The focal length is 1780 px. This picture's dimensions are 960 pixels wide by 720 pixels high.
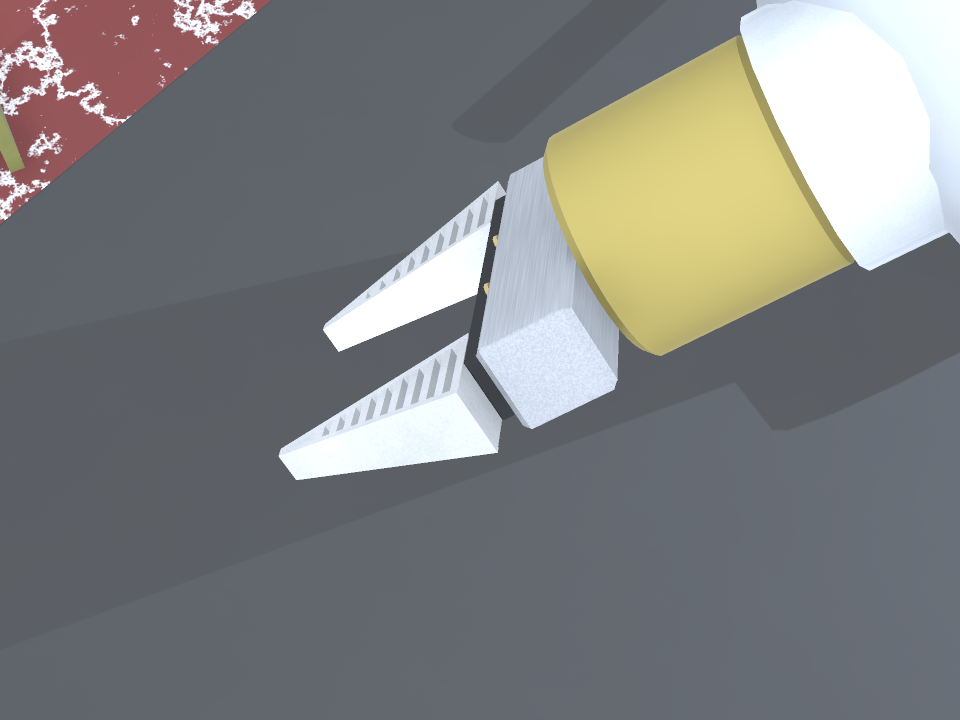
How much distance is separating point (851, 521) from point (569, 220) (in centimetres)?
42.7

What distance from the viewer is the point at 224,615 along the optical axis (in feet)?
2.821

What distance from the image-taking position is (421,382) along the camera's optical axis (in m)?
0.511

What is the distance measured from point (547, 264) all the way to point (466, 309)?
42.0 cm

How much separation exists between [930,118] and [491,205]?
6.73 inches

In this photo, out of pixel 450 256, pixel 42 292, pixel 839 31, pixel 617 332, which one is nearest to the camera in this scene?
pixel 839 31

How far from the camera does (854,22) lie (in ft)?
1.555

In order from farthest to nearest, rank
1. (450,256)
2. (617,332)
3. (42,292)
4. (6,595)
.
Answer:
(42,292) → (6,595) → (450,256) → (617,332)

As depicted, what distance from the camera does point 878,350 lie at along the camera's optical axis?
91.9cm

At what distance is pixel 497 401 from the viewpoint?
0.500 m

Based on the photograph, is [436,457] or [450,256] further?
[450,256]

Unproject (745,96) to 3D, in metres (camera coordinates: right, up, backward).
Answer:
(0.073, 0.072, -0.487)

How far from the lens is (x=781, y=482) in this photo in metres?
0.889

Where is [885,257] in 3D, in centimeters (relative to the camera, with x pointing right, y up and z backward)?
(11.5, 2.9, -50.5)

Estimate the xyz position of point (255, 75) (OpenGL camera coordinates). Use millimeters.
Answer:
(-125, 158, -989)

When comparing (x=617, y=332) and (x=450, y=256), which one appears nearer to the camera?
(x=617, y=332)

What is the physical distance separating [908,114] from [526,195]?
0.462 ft

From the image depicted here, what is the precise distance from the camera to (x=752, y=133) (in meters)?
0.484

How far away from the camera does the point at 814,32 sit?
1.570ft

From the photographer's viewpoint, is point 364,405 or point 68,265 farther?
point 68,265

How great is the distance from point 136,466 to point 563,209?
1.461ft

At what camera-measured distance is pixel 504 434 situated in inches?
35.41

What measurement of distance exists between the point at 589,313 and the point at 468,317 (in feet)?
1.429
